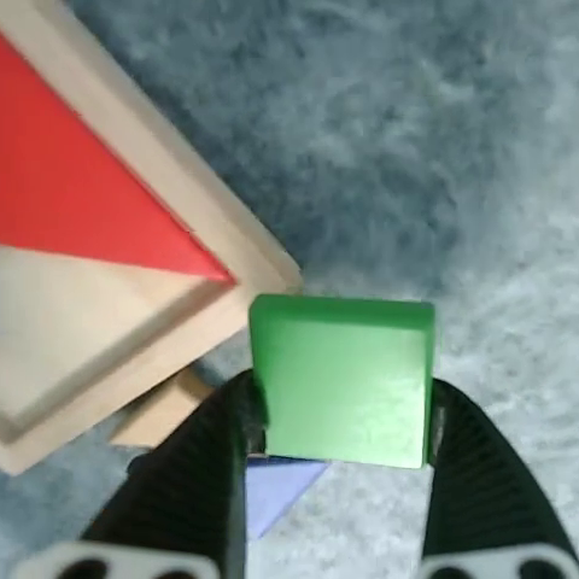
Suppose the red triangle and the green square swapped positions. From the camera's view, which side of the green square would the red triangle sit on, right or left? Answer: Right
If the green square tows the red triangle behind it, which way is the pair heading in the image, right or left? Answer: Right
